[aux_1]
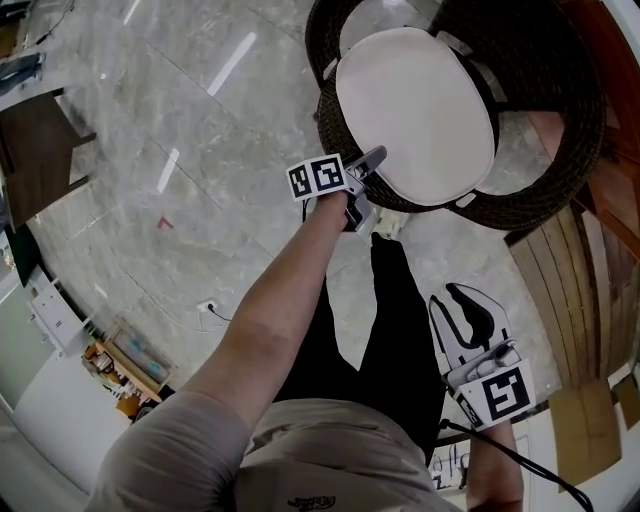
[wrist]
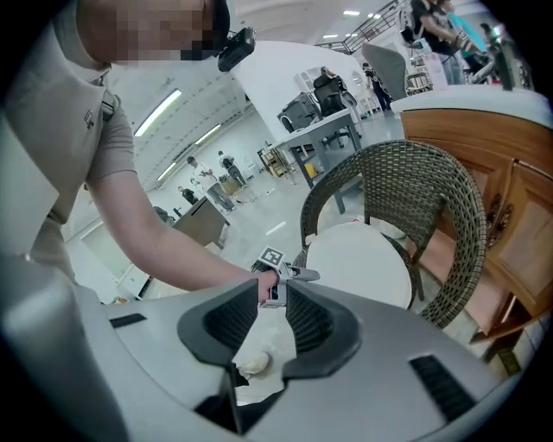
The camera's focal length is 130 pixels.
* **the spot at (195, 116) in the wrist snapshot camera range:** 311 centimetres
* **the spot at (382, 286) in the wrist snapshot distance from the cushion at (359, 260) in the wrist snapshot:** 11 centimetres
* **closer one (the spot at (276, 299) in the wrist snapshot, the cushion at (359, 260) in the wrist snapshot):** the spot at (276, 299) in the wrist snapshot
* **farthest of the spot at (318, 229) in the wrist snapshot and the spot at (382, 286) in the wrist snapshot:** the spot at (318, 229) in the wrist snapshot
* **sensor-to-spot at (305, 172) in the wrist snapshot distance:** 160 centimetres
